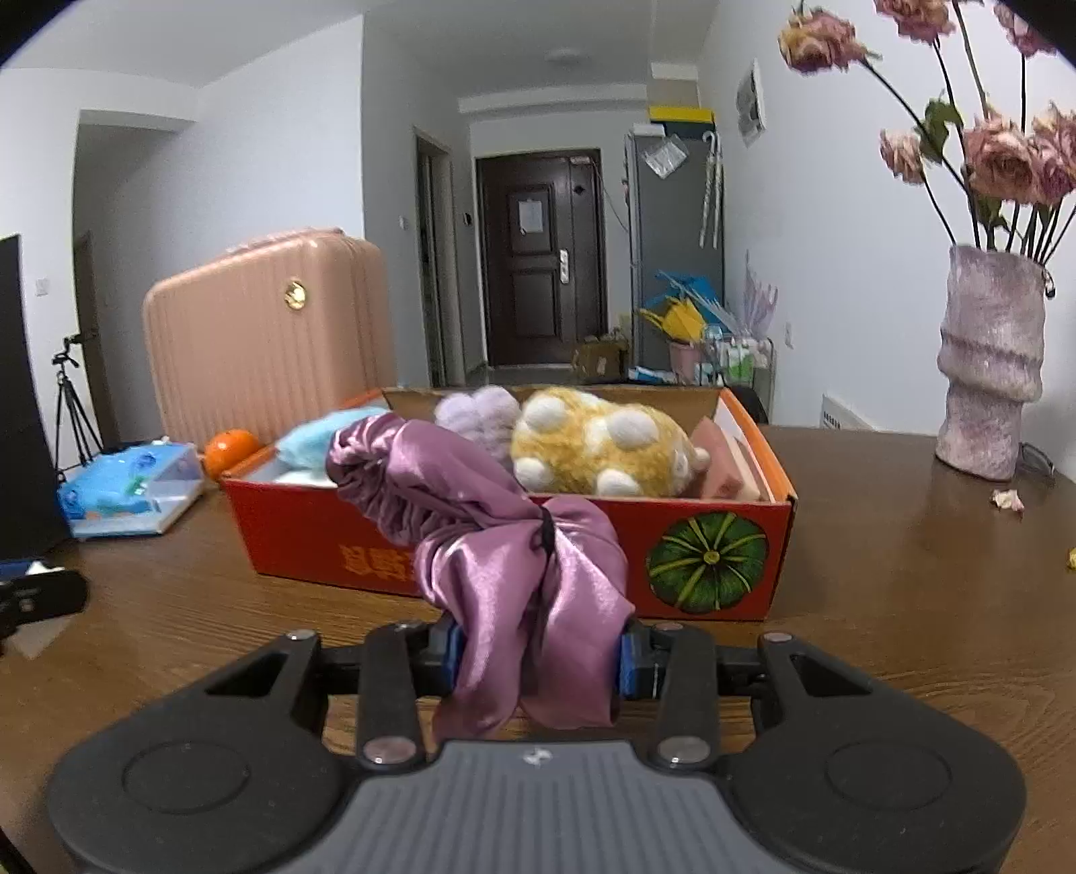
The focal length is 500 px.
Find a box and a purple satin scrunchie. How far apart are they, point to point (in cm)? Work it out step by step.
Box: pixel (713, 559), depth ≈ 22.7 cm
Purple satin scrunchie: pixel (498, 545), depth ≈ 11.3 cm
Offset across the image ≈ 9.5 cm
Depth offset = 22.7 - 11.3 = 11.4 cm
Straight-line distance = √(offset across the image² + depth offset²) = √(9.5² + 11.4²) = 14.8 cm
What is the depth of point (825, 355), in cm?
131.2
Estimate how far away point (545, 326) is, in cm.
463.7
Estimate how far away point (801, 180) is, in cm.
127.4
